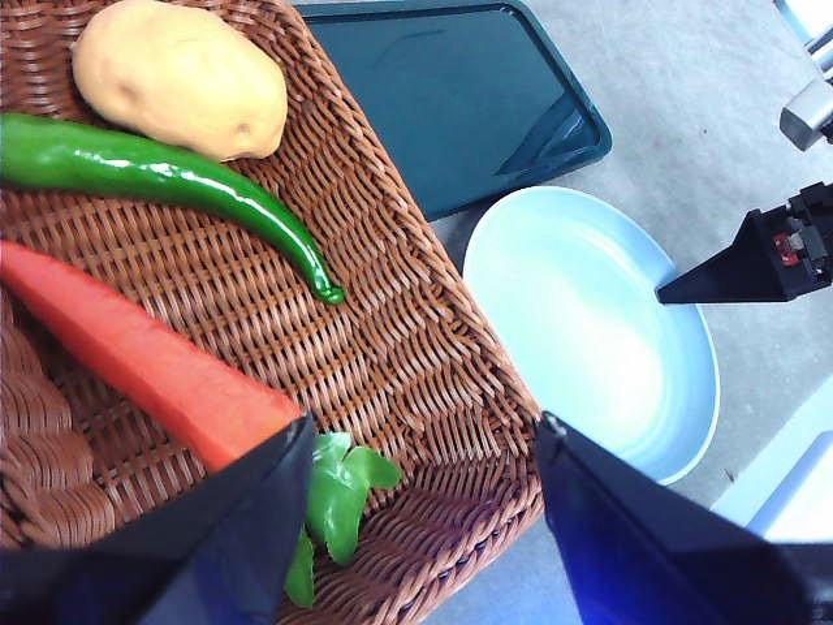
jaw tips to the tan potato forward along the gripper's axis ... 160 millimetres
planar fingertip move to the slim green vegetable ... Left: 114 millimetres / up: 33 millimetres
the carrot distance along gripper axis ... 99 millimetres
